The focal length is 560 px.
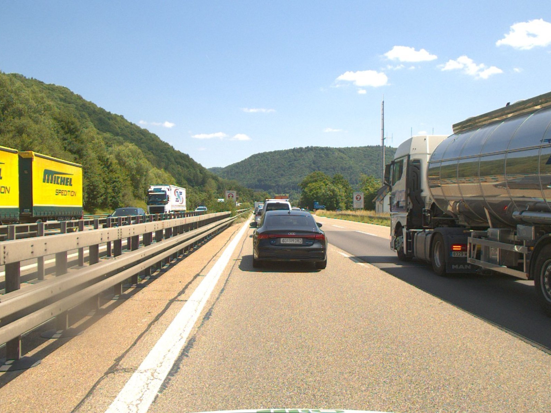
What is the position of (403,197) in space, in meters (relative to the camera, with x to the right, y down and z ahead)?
(3.79, -0.25, 16.52)

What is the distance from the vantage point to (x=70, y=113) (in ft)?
248

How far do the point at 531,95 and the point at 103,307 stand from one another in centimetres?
867

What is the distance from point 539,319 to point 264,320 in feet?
12.8

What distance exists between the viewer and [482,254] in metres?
11.2

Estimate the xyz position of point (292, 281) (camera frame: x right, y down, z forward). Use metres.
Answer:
(0.35, 1.47, 11.47)

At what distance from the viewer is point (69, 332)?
660cm

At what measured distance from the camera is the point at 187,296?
9.40 meters

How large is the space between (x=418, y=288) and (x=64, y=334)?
6.76 meters

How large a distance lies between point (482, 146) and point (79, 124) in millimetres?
70353

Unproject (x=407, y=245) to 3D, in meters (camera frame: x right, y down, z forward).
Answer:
(3.82, 1.07, 16.09)

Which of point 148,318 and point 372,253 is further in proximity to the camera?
point 372,253

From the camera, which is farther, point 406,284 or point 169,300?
point 406,284

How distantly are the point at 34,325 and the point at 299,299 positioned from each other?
5149mm

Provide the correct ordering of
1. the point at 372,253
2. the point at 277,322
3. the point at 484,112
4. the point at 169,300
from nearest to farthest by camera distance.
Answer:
the point at 277,322 → the point at 169,300 → the point at 484,112 → the point at 372,253

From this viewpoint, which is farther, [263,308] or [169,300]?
[169,300]

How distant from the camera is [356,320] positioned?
757cm

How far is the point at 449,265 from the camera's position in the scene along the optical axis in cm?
1277

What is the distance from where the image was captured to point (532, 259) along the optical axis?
32.5 ft

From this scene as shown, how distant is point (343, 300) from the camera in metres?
9.27

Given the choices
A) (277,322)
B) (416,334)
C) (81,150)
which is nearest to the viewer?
(416,334)

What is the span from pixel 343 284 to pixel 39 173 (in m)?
21.5

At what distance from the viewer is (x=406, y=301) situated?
9.26 metres
